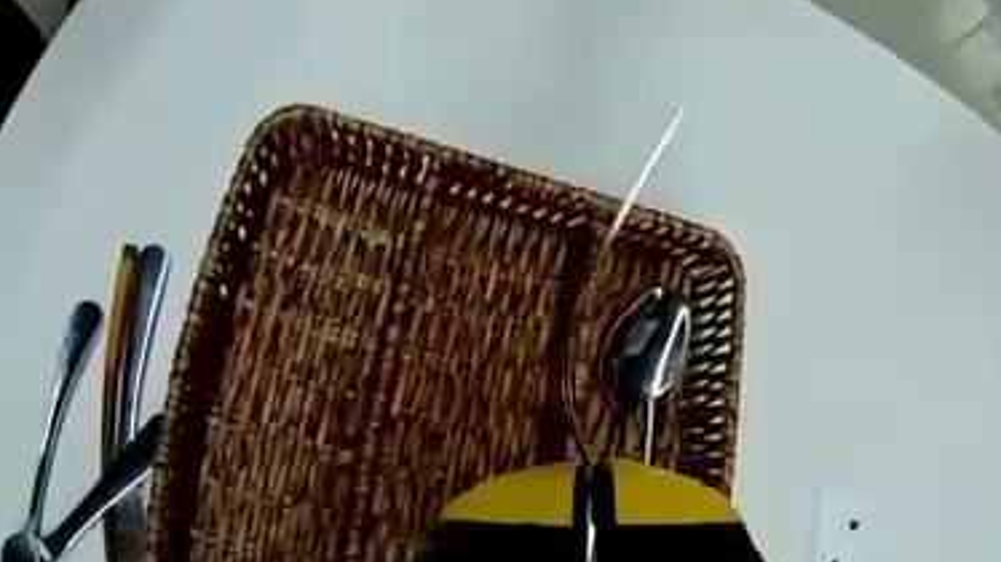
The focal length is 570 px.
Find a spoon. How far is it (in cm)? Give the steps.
Location: (646, 349)
Edges: (605, 356), (676, 382)
Size in the image = √((676 - 605)² + (382 - 356)²) = 76 px
True size ≈ 4.1 cm
Depth = focal length × true size / size in the image = 570 × 4.1 / 76 = 30.8 cm
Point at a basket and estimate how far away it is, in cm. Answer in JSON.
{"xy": [378, 322], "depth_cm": 26.1}
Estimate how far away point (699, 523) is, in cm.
8.6
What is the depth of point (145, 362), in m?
0.209
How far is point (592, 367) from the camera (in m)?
0.293
